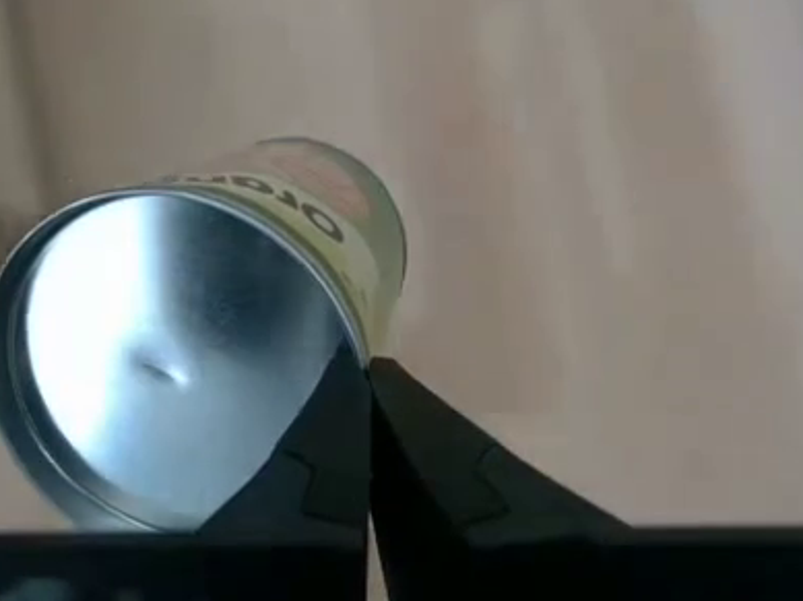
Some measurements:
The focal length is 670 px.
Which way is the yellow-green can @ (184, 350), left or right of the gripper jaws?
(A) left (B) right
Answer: (A)
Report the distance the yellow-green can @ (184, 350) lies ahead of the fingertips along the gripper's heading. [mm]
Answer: 10 mm
